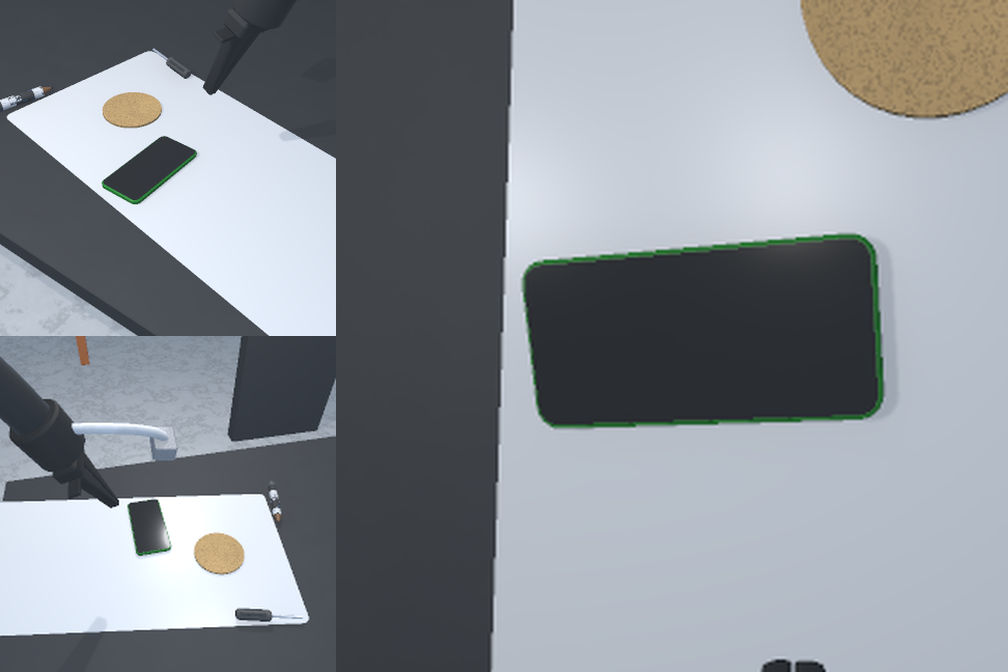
**Guess how far the spot at [827, 16] is from the lens. Answer in cm. No need to be exact. Digits only.**
24

**How much is the distance from the spot at [951, 365] to the spot at [821, 555]? Answer in cm. No need to be exact. Digits only.**
10

**If I'm looking through this camera, how far away is the spot at [821, 555]? Answer in cm. No need to be exact. Digits only.**
26

**how far away is the phone at [706, 336] from the camera in this shot
Answer in cm. No need to be exact. Digits only.**
26

**Tell me the distance from the viewpoint to the spot at [887, 251]. Answer in cm. No need to be exact. Digits only.**
24

